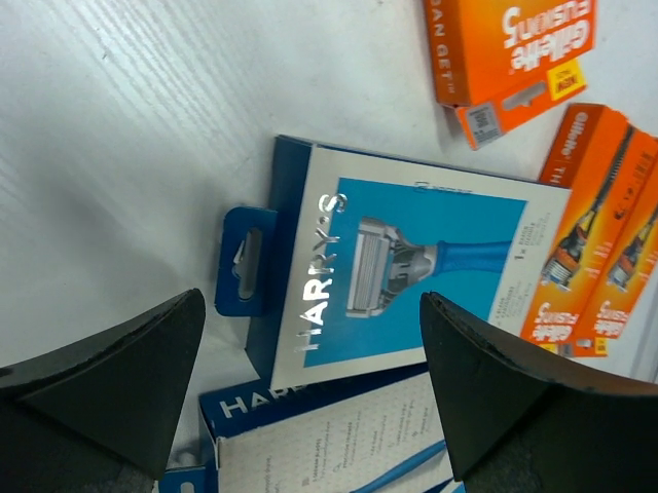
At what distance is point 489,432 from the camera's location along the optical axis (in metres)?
0.085

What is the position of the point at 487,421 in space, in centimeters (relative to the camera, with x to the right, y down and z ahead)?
(3.5, 3.7, 8.6)

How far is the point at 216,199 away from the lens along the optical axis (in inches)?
6.90

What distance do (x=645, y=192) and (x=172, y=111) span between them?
35.9 cm

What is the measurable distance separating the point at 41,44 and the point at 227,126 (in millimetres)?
65

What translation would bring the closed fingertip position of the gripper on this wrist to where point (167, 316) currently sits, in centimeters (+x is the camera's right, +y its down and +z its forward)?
(-4.0, 0.2, -3.5)

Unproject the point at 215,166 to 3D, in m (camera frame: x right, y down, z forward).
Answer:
(-0.047, -0.036, 0.170)

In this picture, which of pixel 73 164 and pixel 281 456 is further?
pixel 281 456

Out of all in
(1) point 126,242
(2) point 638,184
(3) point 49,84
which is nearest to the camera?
(3) point 49,84

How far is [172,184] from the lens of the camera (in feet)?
0.539

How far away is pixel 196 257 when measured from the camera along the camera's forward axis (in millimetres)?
180

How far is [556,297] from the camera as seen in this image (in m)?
0.308

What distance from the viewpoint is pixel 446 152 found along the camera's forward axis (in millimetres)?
233

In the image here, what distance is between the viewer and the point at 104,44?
13.8cm

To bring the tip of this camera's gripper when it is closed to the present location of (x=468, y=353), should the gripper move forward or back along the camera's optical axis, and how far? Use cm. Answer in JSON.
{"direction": "back", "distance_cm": 5.1}

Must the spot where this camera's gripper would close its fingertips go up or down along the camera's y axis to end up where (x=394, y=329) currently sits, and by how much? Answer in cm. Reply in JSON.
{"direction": "down", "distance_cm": 2.4}

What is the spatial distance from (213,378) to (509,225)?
183mm

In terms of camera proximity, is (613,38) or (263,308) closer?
(263,308)

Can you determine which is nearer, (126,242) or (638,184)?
(126,242)

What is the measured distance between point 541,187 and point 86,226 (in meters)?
0.234

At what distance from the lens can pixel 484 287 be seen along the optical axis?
0.241m

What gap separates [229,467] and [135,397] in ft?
0.366

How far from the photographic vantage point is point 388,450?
0.246m

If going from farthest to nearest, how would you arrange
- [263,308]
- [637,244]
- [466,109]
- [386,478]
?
[637,244]
[386,478]
[466,109]
[263,308]

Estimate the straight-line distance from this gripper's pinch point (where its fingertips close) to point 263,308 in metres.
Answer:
0.045

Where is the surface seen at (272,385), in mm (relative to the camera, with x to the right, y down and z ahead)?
(-24, 61, 182)

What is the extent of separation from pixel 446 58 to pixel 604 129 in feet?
0.469
